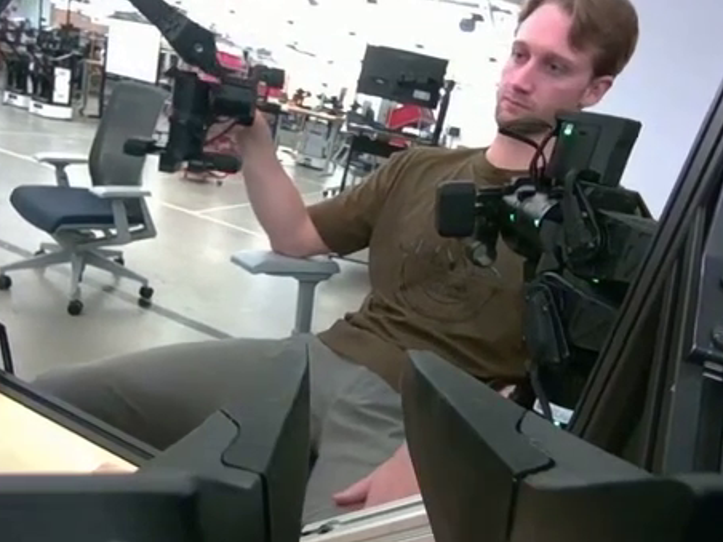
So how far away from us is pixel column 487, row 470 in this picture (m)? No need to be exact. Roughly 0.07m from the viewpoint.
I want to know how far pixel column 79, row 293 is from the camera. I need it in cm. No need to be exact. 225cm.
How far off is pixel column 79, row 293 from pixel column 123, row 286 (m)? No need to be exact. Just about 0.26m.
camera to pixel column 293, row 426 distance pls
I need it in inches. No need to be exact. Approximately 3in.
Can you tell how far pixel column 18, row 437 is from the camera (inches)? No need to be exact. 13in, roughly.
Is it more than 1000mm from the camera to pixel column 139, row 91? Yep
